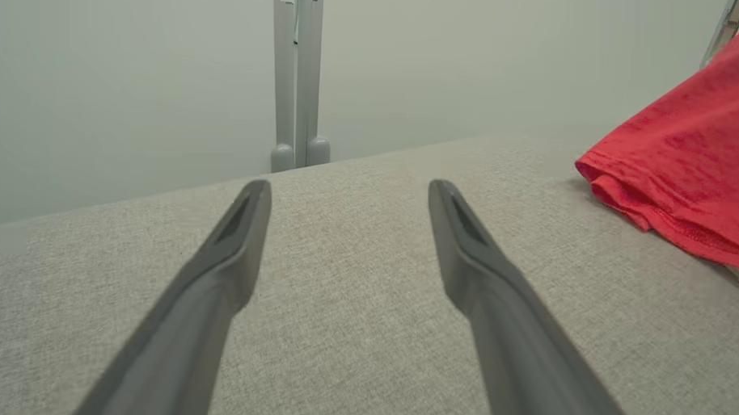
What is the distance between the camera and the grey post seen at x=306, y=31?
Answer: 58.3 cm
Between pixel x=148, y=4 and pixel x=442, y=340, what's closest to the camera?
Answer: pixel x=442, y=340
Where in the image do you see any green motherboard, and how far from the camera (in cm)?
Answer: No green motherboard in view, so I can't say.
